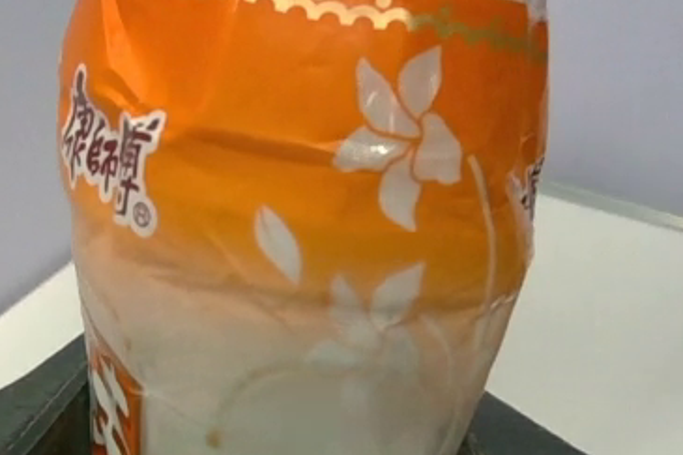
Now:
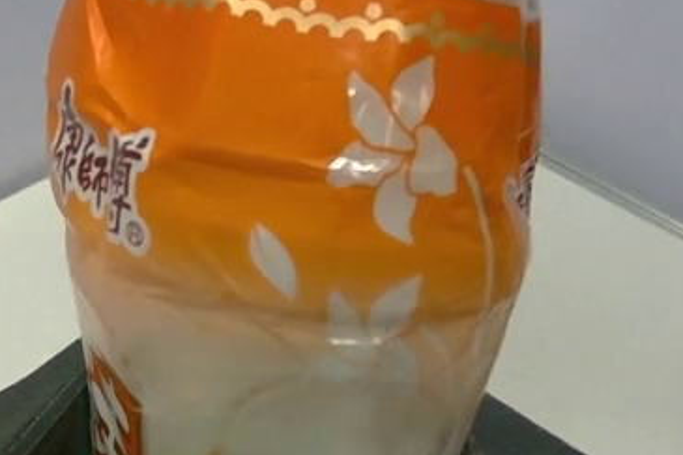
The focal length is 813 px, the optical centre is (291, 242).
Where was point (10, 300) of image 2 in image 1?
hidden
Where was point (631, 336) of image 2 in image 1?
[599, 319]
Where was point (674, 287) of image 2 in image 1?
[632, 264]
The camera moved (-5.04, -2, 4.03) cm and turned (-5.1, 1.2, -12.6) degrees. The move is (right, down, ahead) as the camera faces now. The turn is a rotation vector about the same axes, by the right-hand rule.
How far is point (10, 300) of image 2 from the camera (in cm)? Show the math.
In image 1: hidden, so can't triangulate
Depth ≈ 71.1 cm
